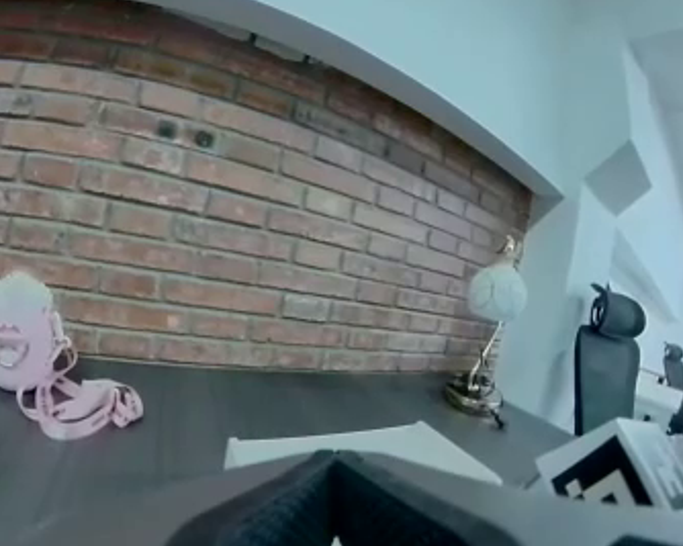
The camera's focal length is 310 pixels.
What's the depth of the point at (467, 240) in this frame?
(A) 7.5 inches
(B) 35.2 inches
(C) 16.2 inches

B

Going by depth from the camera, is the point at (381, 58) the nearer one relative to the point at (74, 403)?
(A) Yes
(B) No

B

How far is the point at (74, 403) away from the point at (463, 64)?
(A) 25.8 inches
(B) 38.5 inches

B

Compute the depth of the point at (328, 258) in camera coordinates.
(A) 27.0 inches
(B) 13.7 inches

A

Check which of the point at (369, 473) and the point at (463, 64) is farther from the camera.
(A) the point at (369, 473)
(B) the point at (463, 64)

B

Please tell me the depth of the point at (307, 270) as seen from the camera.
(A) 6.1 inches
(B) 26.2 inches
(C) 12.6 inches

B

